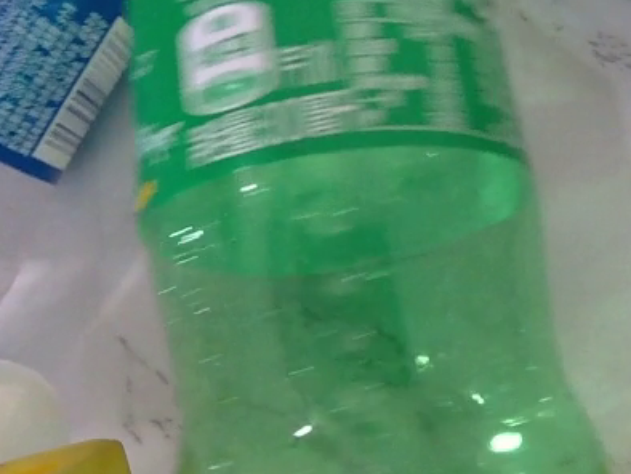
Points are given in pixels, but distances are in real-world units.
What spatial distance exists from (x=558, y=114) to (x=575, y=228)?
0.024 m

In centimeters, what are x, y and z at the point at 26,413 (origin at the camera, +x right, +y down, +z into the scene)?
(-5.6, 3.5, 13.0)

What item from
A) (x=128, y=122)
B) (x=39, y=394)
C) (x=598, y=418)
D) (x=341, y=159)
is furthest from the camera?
(x=128, y=122)

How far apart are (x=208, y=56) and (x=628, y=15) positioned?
0.297ft

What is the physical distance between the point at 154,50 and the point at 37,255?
0.285ft

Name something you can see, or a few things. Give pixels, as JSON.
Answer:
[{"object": "green bottle", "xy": [359, 325]}]

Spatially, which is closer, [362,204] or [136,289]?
[362,204]

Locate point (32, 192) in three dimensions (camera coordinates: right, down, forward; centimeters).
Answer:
(-6.8, -1.1, 16.2)

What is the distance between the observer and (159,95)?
0.087m

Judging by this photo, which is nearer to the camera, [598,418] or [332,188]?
[332,188]

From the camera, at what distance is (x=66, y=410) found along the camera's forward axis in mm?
146

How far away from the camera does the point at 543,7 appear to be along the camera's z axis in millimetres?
130

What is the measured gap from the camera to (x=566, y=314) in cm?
11.5

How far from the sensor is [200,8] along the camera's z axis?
8.5cm

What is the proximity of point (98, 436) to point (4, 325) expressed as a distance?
0.037 meters

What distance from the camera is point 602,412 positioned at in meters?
0.110

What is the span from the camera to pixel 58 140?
13.4 cm

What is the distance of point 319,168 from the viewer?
79mm
